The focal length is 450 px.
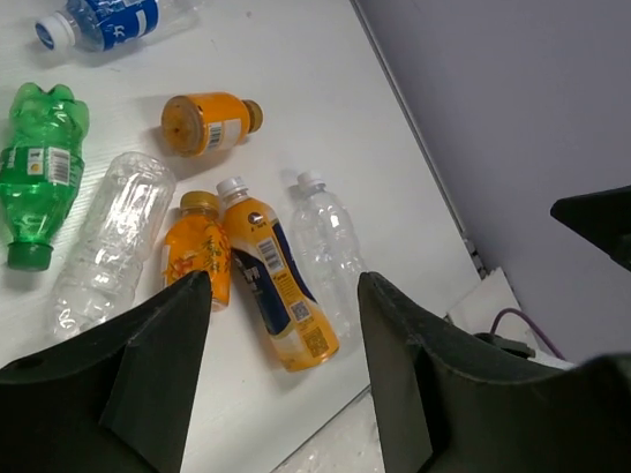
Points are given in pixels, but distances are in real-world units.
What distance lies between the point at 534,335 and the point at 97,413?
34.52 inches

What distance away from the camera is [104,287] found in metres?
0.402

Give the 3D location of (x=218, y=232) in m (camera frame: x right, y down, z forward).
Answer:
(-0.094, -0.004, 0.434)

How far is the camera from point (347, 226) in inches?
21.82

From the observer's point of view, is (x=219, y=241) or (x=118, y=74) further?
(x=118, y=74)

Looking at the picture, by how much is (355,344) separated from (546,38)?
0.514m

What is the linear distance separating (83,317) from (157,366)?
0.340 m

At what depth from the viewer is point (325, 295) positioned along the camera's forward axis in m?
0.563

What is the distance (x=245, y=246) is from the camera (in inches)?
18.03

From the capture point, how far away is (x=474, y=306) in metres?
0.739

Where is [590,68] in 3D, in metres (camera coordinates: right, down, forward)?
(0.382, -0.234, 0.631)

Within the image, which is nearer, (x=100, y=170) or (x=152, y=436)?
(x=152, y=436)

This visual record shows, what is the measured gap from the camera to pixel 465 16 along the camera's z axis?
2.344 feet

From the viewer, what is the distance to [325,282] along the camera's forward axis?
0.570 meters

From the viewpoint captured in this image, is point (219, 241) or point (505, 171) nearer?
point (219, 241)

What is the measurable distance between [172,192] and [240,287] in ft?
0.413

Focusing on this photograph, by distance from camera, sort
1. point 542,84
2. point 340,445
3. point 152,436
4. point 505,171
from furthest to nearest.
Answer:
point 505,171, point 542,84, point 340,445, point 152,436

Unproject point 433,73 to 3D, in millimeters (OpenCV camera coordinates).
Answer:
(203, -283, 781)

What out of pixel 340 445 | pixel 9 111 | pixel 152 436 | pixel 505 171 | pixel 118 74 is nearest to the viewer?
pixel 152 436

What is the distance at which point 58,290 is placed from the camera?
0.383 m

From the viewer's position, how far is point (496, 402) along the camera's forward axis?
4.9 cm

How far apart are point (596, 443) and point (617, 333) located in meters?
0.839
